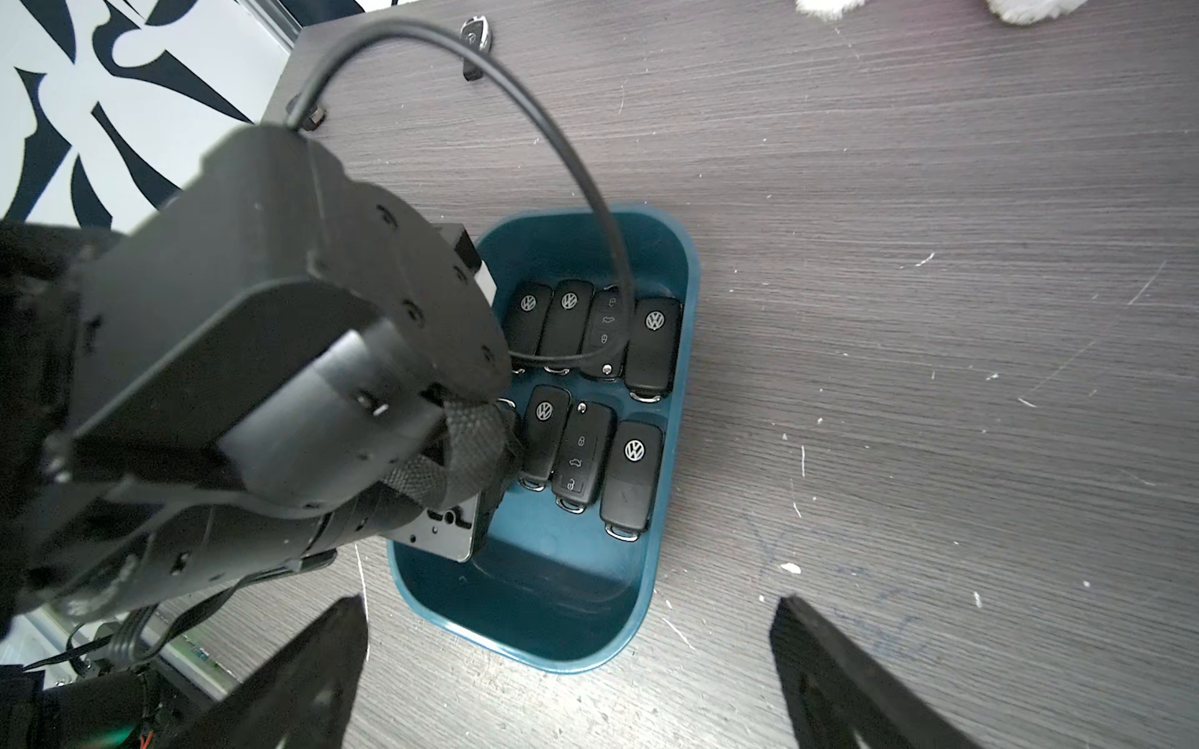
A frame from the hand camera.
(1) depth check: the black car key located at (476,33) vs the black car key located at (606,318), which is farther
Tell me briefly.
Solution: My answer is the black car key located at (476,33).
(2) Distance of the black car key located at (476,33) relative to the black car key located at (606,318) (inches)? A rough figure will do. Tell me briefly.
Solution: Straight line: 15 in.
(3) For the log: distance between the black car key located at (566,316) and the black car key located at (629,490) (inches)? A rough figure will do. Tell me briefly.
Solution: They're about 5 in apart.
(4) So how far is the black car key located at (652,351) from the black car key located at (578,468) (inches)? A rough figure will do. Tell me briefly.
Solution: ~3 in
